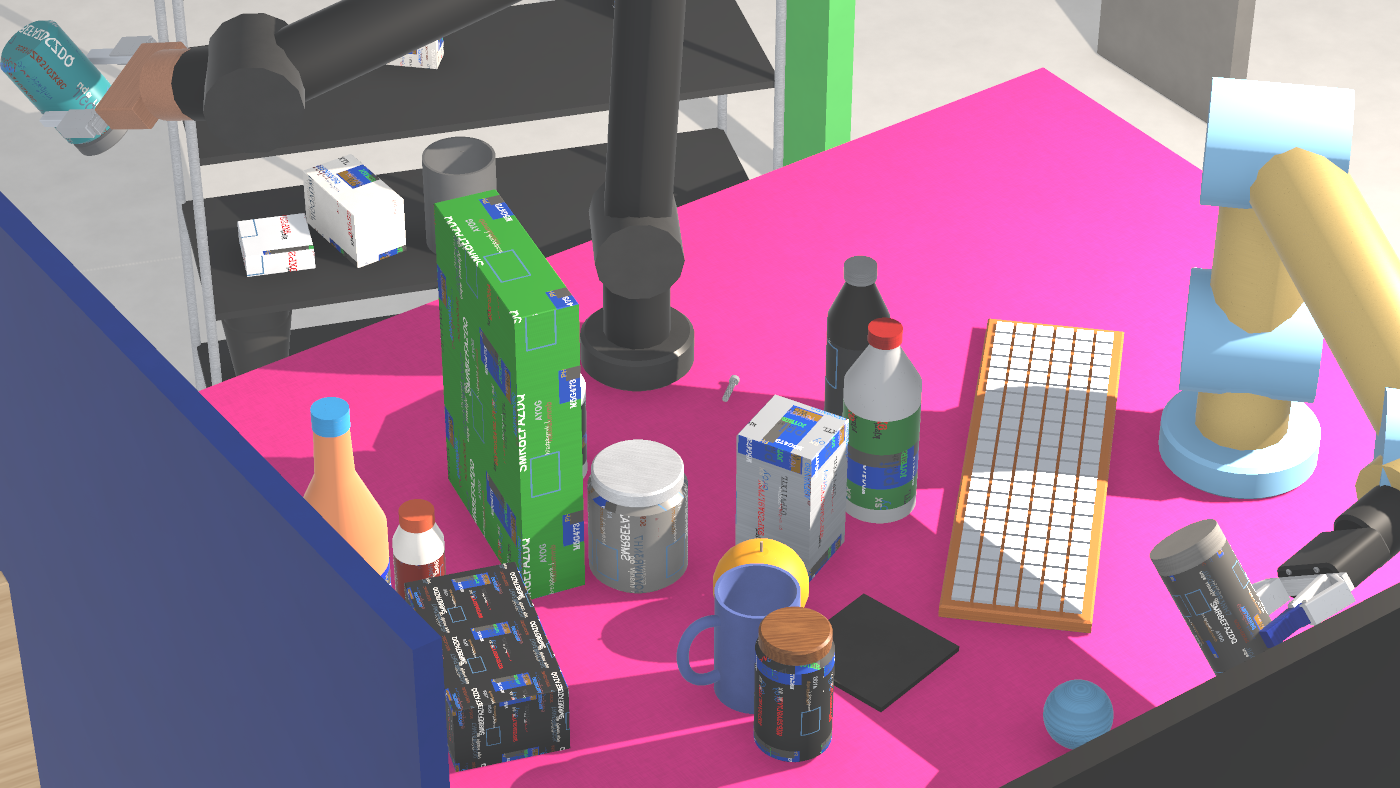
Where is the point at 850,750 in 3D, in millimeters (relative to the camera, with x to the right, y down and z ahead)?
(122, 290, 2677)

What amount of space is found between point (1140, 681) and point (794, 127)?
75.45 inches

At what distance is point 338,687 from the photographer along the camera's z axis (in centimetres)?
206.0

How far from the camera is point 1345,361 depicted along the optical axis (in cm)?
265.3

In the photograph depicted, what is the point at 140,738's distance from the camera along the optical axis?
8.007 feet

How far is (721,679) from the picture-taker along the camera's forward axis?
2.709 metres

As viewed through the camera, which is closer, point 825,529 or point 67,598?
point 67,598

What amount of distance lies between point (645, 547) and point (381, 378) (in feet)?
1.345

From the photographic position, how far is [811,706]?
103.36 inches

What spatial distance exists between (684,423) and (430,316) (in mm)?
299

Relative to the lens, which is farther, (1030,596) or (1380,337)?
(1030,596)

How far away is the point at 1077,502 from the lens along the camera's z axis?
2913 millimetres

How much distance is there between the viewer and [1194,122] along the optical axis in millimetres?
4786

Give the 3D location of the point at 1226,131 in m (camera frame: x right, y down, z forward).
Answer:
(0.439, -0.219, 2.747)

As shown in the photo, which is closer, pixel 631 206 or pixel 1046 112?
pixel 631 206

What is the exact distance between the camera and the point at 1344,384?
3085 mm

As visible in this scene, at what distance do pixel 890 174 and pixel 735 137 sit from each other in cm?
138.6
